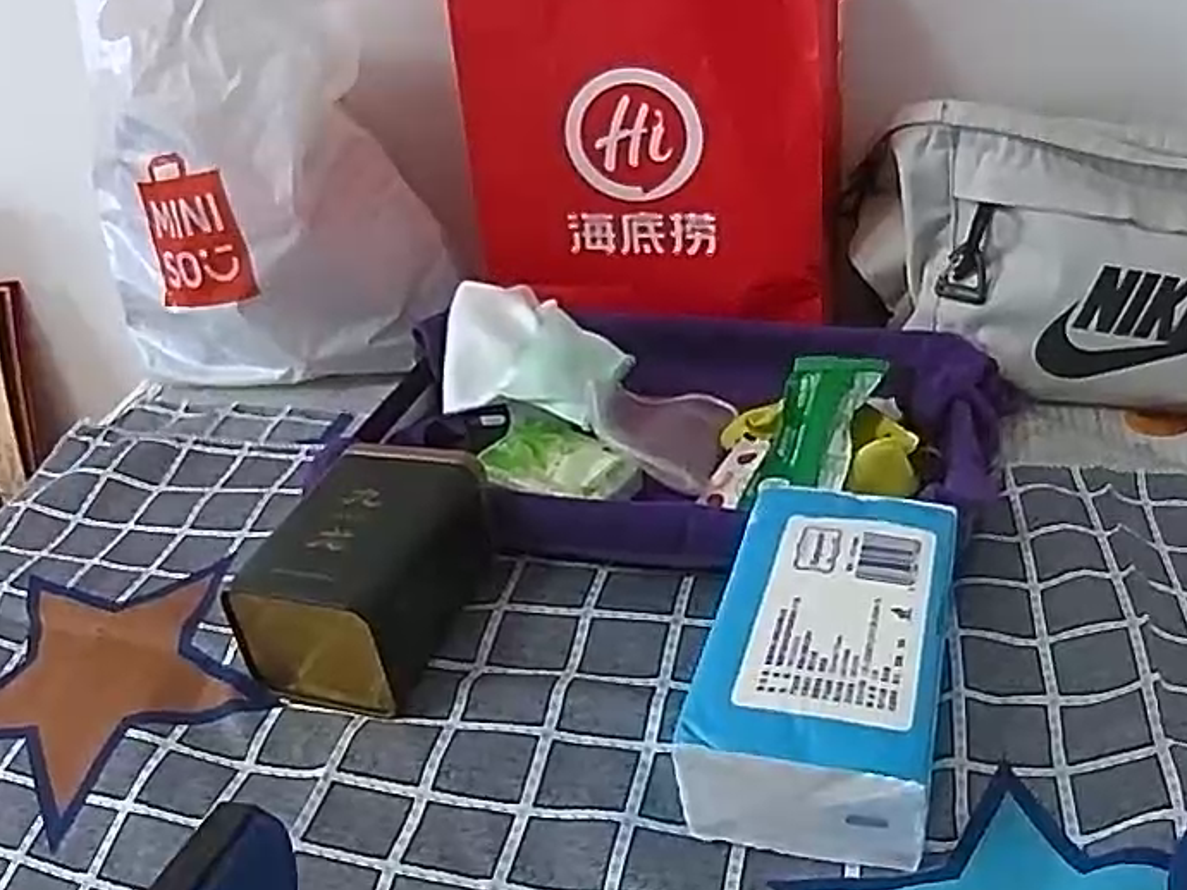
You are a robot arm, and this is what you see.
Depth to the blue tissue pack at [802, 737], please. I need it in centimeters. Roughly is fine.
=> 35 cm
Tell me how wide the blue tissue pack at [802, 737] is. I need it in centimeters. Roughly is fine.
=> 9 cm
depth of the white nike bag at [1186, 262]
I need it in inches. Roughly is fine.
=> 23 in
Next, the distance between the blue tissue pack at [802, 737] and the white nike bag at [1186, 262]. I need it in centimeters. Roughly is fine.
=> 41 cm
